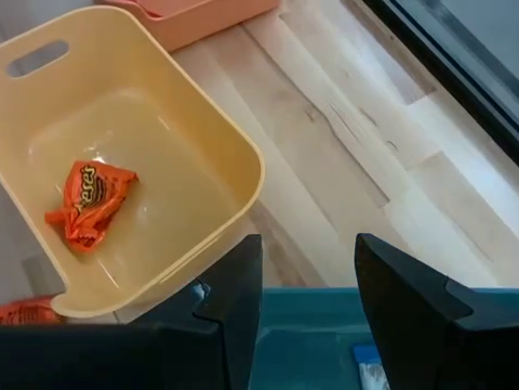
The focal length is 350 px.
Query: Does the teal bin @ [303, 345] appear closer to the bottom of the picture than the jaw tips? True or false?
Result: True
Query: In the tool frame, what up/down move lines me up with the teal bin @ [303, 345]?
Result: Down by 5.3 in
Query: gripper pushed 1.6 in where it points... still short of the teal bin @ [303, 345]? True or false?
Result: True
